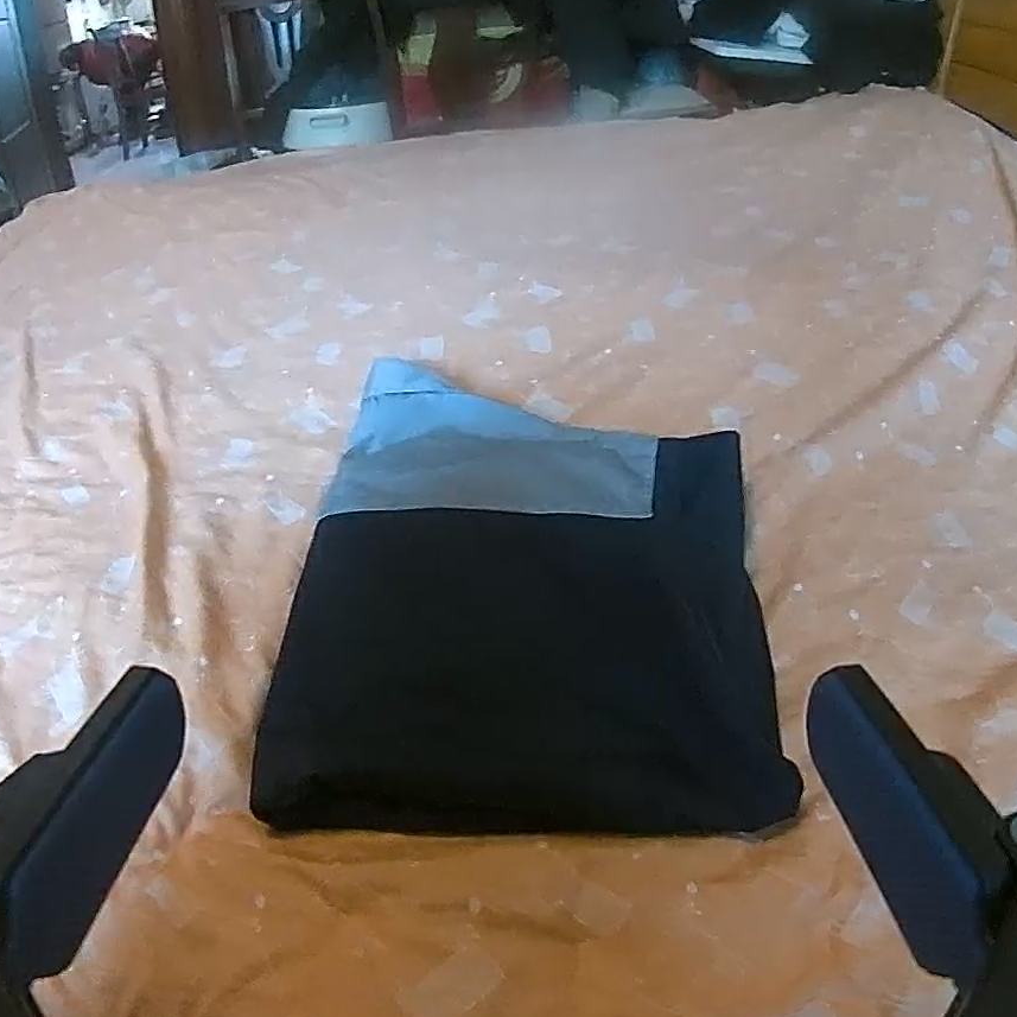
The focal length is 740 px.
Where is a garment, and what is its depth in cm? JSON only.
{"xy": [525, 637], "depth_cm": 38.5}
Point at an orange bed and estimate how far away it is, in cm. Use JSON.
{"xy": [976, 483], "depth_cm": 47.2}
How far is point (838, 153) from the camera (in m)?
0.904
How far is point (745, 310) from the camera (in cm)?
67.1
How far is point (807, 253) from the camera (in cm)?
73.6
